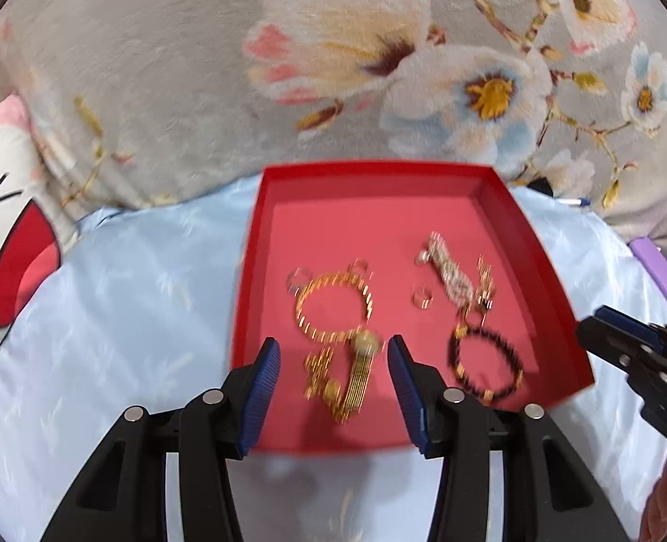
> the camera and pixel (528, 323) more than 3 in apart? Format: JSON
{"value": true}
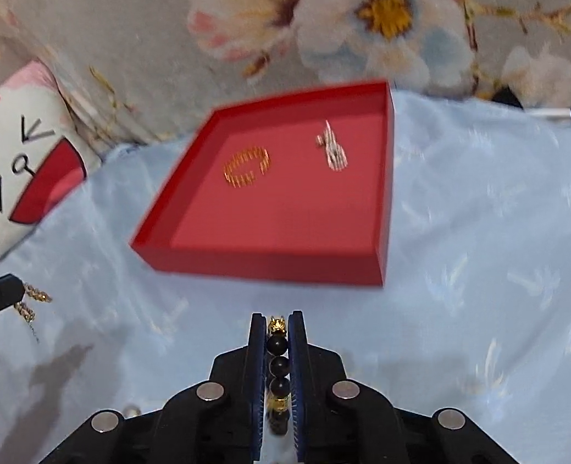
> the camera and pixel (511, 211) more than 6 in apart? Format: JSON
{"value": true}
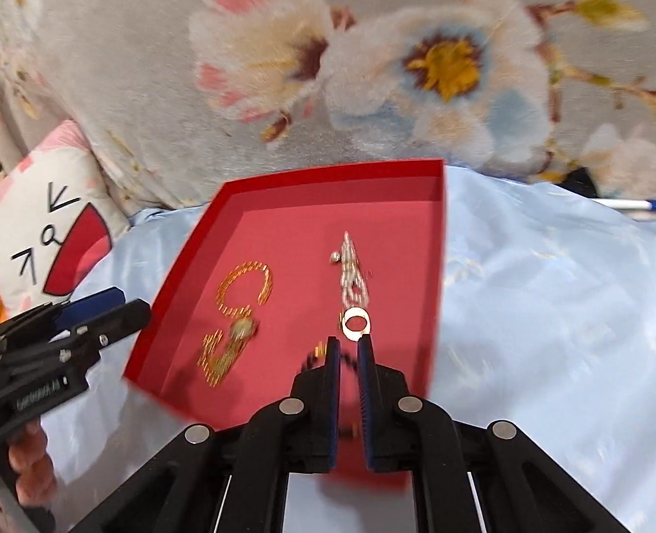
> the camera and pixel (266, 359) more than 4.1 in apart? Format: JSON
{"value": true}
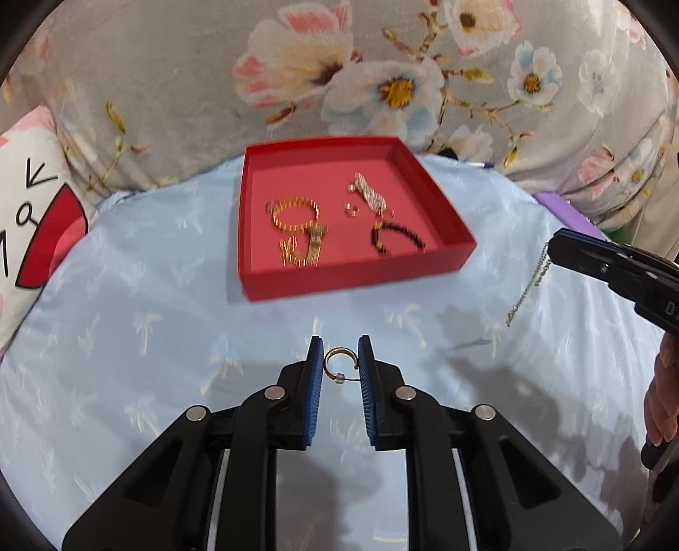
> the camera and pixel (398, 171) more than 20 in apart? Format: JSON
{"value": false}
